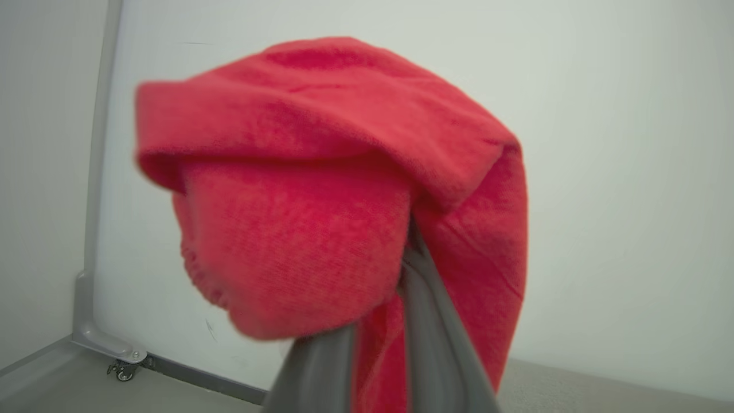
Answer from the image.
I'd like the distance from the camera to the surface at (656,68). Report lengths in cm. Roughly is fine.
Its depth is about 47 cm.
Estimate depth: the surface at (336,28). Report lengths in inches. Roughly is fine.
It's 21 in away.
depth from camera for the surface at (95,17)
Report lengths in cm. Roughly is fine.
It's about 57 cm away.
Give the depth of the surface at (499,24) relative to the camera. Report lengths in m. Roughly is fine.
Estimated at 0.50 m.
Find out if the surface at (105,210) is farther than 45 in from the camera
no
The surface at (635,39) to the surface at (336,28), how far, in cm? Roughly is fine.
Estimated: 53 cm.
